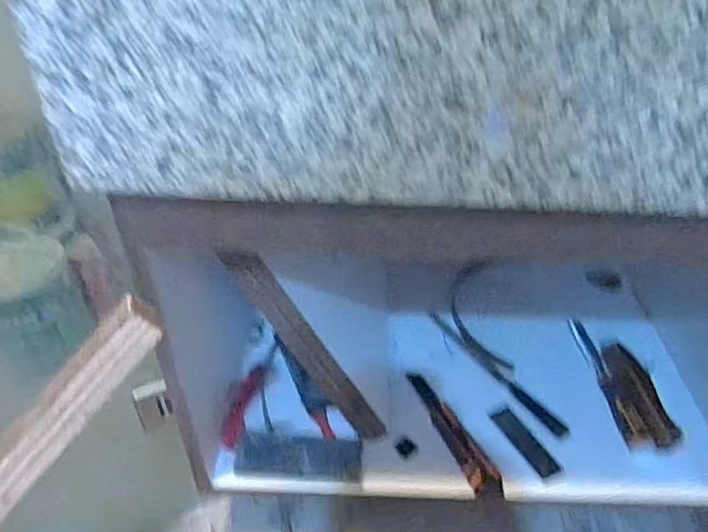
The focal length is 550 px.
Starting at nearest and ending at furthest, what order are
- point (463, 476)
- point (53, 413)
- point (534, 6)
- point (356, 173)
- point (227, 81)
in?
1. point (53, 413)
2. point (534, 6)
3. point (227, 81)
4. point (356, 173)
5. point (463, 476)

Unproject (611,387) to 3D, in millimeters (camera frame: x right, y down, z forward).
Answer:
(423, 200, 891)

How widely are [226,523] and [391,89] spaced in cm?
78.4

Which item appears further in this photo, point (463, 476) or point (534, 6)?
point (463, 476)

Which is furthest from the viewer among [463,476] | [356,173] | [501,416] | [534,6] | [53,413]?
[501,416]

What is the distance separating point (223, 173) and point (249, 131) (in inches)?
1.68

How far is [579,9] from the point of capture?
13.69 inches

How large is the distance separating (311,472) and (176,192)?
1.577 ft

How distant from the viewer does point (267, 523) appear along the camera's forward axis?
902 millimetres

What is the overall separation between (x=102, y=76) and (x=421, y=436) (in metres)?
0.65

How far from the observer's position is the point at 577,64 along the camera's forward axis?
1.207 ft

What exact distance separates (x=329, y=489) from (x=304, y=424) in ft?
0.36

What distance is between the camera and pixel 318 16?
35.7cm

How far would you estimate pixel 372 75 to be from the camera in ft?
1.24

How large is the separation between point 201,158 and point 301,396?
54.5cm

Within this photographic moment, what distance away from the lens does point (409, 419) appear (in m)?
0.86

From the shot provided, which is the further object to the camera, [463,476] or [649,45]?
[463,476]

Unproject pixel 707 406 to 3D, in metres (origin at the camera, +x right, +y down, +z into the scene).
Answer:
(0.538, 0.214, 0.818)

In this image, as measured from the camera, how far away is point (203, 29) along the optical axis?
0.37m

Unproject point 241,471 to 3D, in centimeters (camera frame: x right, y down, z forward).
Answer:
(-15.6, 28.6, 78.0)

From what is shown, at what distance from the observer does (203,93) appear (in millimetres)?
394

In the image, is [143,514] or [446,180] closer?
[446,180]

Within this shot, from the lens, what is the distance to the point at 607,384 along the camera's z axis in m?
0.90
